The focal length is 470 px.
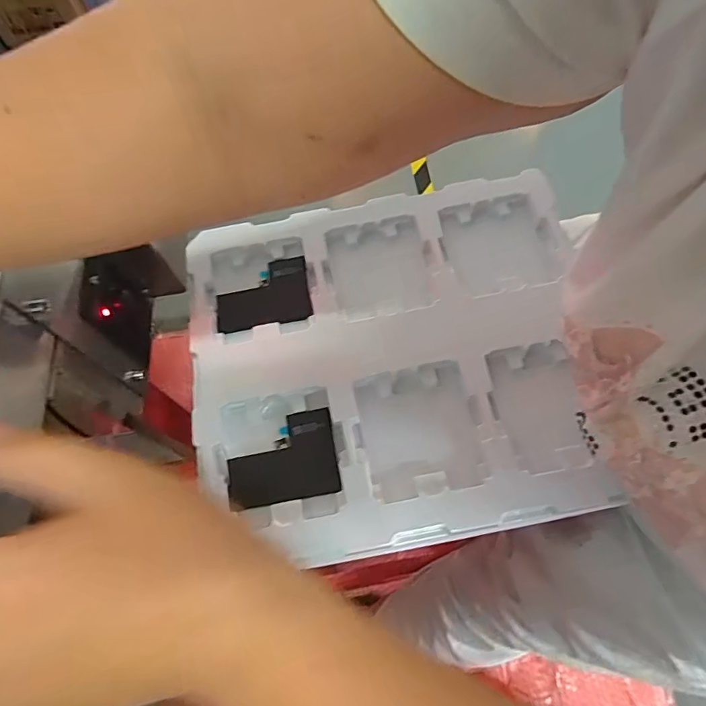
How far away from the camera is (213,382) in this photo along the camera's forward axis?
350 millimetres

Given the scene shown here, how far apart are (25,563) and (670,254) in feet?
0.777

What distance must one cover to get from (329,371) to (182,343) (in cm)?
70.4

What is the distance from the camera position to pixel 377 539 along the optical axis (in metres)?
0.302

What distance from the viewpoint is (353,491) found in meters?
0.319

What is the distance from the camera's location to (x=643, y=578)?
1.247 ft

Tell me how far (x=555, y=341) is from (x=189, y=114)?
0.939 ft

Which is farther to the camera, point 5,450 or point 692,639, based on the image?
point 692,639

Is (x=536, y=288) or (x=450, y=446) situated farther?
(x=536, y=288)

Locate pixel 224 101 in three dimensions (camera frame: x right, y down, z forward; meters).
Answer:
(-0.044, -0.087, 0.163)

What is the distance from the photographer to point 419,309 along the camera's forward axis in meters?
0.369

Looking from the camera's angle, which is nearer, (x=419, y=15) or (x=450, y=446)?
(x=419, y=15)

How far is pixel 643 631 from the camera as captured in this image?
0.382 m

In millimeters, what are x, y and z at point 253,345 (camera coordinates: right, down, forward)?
(-78, -6, 367)

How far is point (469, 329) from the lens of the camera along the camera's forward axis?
360 millimetres

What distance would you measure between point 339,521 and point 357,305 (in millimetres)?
165

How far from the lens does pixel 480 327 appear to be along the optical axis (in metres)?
0.360

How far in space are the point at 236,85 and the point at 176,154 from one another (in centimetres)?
3.4

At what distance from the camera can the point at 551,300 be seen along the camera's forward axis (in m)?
0.360

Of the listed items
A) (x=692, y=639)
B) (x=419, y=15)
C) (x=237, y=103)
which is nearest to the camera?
(x=419, y=15)

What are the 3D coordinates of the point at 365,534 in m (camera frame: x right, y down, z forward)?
(0.008, 0.117, 0.303)

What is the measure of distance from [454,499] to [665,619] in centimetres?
21.1

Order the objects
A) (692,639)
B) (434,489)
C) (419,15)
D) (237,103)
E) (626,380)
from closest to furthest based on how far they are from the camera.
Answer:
(419,15) → (237,103) → (626,380) → (434,489) → (692,639)
